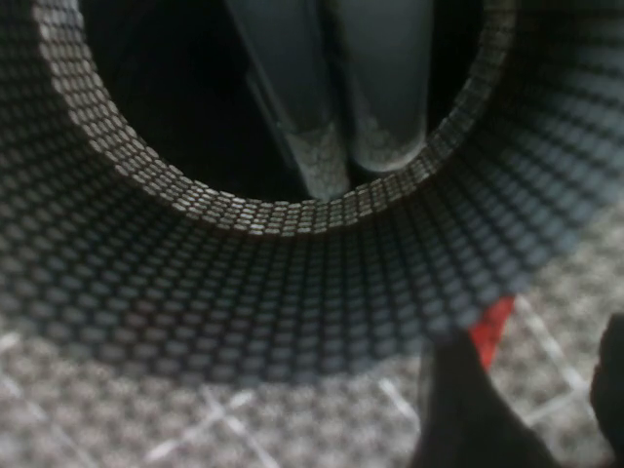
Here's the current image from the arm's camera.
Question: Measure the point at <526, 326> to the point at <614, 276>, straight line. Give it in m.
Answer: approx 0.024 meters

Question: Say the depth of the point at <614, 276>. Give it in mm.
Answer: Maybe 146 millimeters.

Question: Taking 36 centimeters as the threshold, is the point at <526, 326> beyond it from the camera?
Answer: no

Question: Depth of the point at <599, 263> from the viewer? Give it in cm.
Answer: Its depth is about 14.5 centimeters.

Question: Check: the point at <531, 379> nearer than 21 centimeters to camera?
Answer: yes

